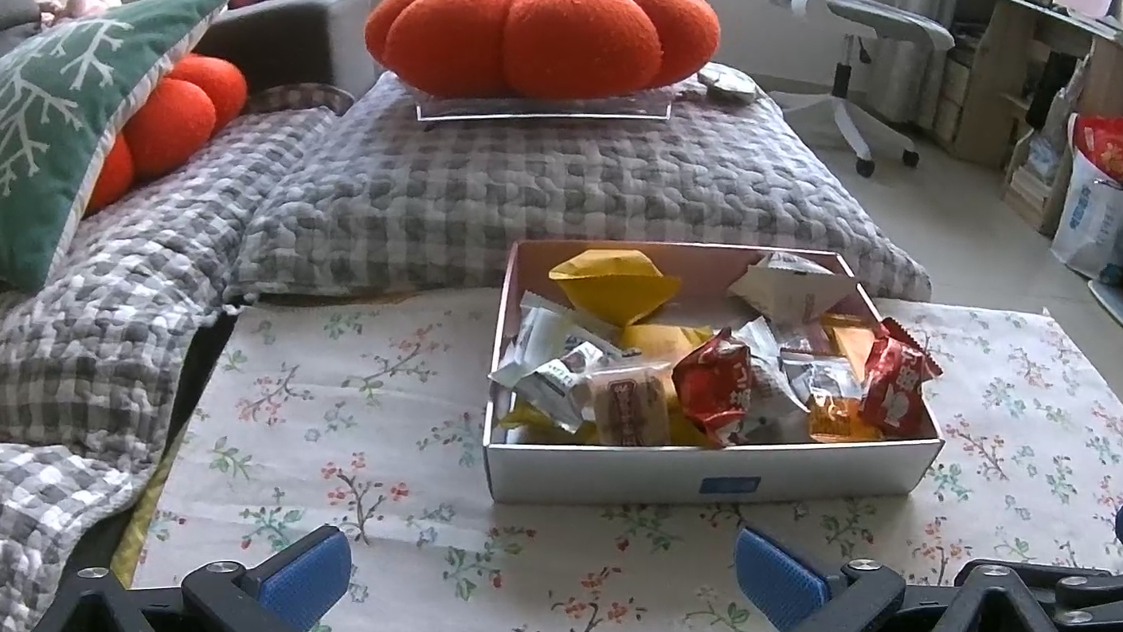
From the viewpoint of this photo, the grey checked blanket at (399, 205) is 16.9 inches away.
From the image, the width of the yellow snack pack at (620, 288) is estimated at 2.2 inches.
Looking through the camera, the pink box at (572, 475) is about 11.6 inches away.
